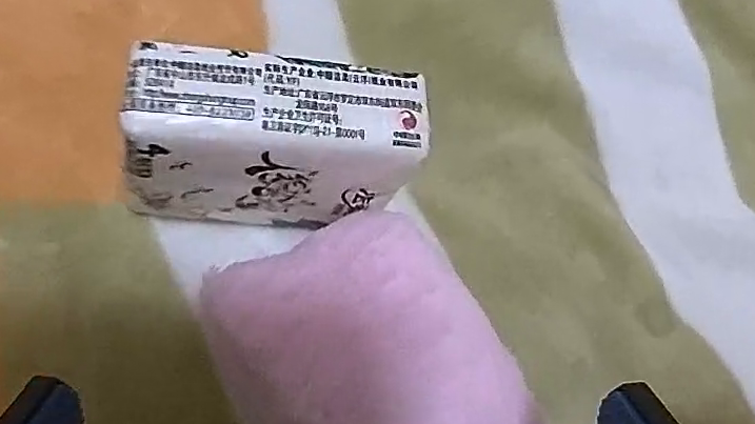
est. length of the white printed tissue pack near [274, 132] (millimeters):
58
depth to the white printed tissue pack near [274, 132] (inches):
4.7
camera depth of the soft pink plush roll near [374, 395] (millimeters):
122
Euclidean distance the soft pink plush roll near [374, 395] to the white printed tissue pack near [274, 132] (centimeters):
5.4
